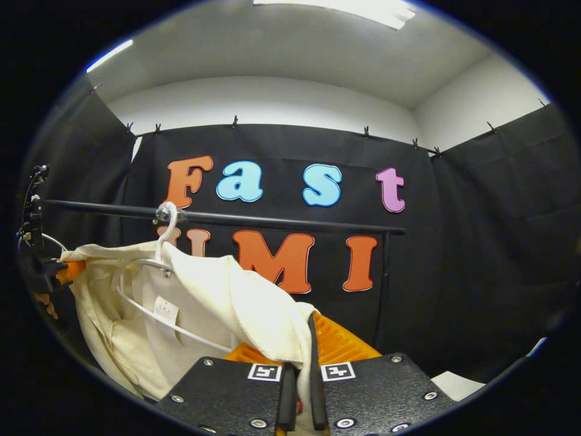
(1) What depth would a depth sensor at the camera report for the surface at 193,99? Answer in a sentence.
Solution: Relative to the camera, the surface at 193,99 sits at a depth of 4.8 feet.
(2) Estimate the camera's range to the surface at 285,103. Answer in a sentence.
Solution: The distance between the lens and the surface at 285,103 is 5.8 feet.
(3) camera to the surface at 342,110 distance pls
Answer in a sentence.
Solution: Judging by eye, the surface at 342,110 is 6.7 feet from the camera.
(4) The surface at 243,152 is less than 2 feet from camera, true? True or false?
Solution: False
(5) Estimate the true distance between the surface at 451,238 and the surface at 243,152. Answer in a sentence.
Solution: A straight line from the surface at 451,238 to the surface at 243,152 would be 4.5 feet long.
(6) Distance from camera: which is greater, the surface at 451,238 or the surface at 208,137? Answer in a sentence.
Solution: Between the surface at 208,137 and the surface at 451,238, the one that lies farther from the camera is the surface at 208,137.
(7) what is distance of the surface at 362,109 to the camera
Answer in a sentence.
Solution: Judging by eye, the surface at 362,109 is 6.8 feet from the camera.
